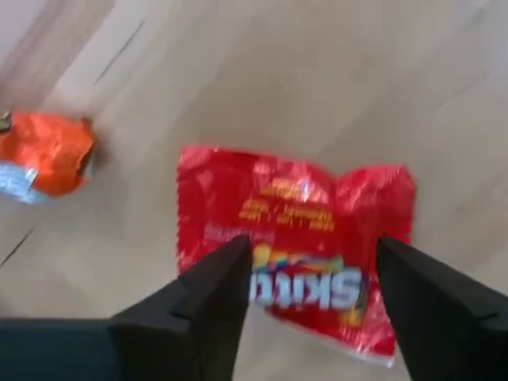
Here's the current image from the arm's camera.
Q1. Viewing this image upside down (turned, not mirrored), which side of the red candy packet near (295, 206) is the small orange candy near (25, 159) on, left or right?
A1. right

Q2. To crop this photo so the small orange candy near (25, 159) is cut out but the red candy packet near (295, 206) stays in, which side should be trimmed: left or right?
A2. left

